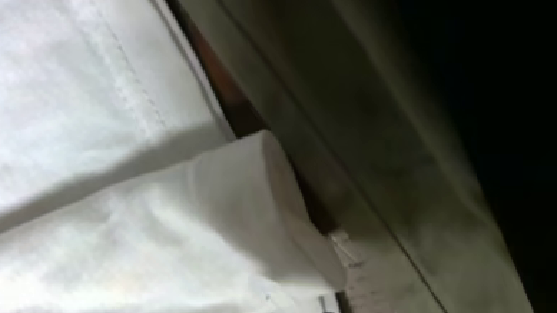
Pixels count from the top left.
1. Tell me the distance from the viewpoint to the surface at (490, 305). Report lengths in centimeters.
11.5 cm
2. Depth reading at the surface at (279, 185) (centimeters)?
11.3 cm
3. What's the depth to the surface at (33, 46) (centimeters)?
12.1 cm
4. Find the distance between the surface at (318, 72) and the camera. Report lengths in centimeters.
10.8 cm
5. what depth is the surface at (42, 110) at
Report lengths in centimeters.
12.5 cm
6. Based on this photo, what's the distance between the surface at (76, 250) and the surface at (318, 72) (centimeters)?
8.4 cm
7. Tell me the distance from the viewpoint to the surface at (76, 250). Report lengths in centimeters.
13.1 cm
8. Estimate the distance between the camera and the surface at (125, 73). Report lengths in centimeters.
11.9 cm
